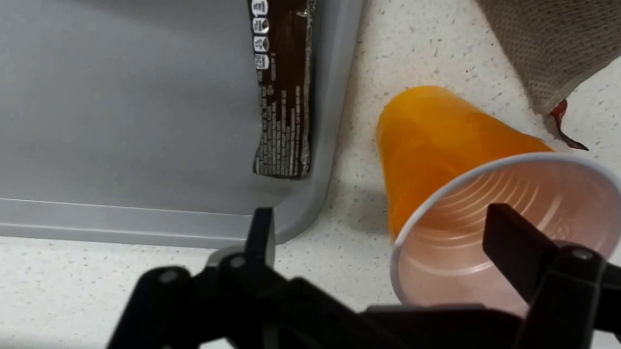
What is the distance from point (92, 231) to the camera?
28.0 centimetres

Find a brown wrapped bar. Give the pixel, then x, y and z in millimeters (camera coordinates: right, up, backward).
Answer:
(283, 95), at (-14, 42, -210)

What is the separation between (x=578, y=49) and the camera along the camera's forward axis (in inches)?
8.98

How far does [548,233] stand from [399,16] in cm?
13.4

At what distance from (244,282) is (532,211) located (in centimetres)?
14.6

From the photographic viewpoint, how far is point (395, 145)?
20.1cm

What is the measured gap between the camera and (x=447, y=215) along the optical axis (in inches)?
7.83

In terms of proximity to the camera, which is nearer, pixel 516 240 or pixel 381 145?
pixel 516 240

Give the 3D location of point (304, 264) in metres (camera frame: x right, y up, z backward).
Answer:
(-0.005, -0.072, -0.314)

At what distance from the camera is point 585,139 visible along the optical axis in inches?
10.35

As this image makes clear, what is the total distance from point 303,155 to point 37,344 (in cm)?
32.1

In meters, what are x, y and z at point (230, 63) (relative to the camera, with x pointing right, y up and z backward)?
(-0.046, 0.064, -0.227)

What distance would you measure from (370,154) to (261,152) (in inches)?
2.99

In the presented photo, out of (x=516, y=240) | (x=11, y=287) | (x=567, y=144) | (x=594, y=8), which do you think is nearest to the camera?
(x=516, y=240)

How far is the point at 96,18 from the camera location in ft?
0.69

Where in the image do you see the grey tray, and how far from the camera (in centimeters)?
(146,122), 24.4 centimeters

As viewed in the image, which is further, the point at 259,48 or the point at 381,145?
the point at 381,145

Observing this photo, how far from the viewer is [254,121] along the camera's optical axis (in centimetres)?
24.7

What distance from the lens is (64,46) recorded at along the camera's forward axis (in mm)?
218
